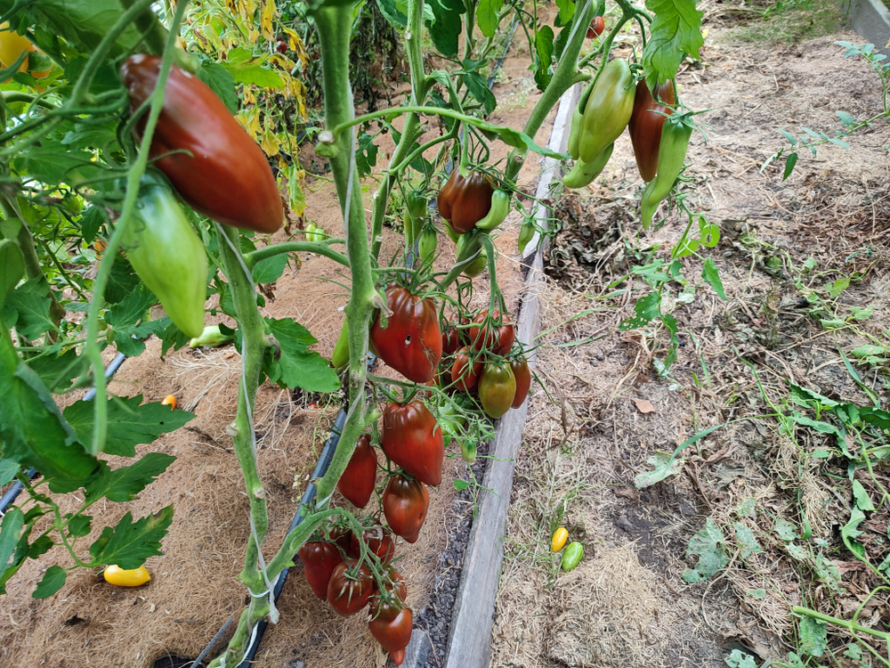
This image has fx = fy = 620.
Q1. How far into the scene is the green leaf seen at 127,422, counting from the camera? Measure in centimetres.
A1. Depth: 43.4 cm.

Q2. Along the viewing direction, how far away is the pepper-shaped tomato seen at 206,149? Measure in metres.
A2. Approximately 0.289 m.

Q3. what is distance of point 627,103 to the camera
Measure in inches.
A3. Around 18.8 in.

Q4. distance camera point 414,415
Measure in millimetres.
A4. It's roughly 553 mm from the lens.

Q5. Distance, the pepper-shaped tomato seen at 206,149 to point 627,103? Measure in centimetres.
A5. 32.8 cm or so.

